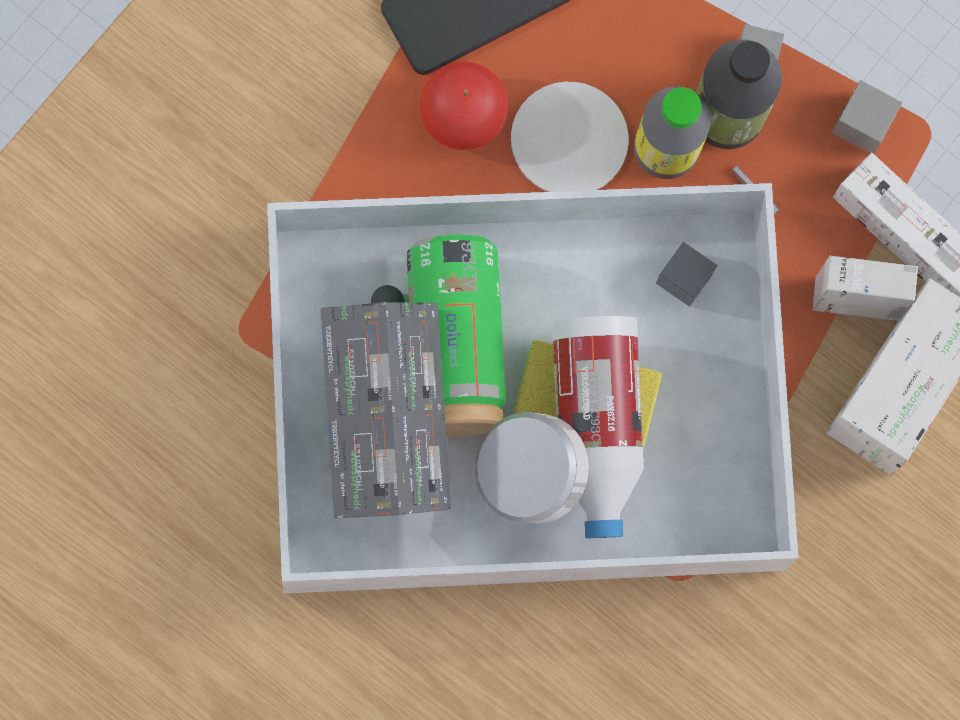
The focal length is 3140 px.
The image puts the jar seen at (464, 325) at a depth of two hundred forty-six centimetres.
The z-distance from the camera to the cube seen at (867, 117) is two hundred fifty-five centimetres.
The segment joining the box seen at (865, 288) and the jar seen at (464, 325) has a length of thirty-two centimetres.
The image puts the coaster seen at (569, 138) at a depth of two hundred fifty-seven centimetres.
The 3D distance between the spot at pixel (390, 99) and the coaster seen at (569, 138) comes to fifteen centimetres.
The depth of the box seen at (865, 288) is two hundred forty-eight centimetres.
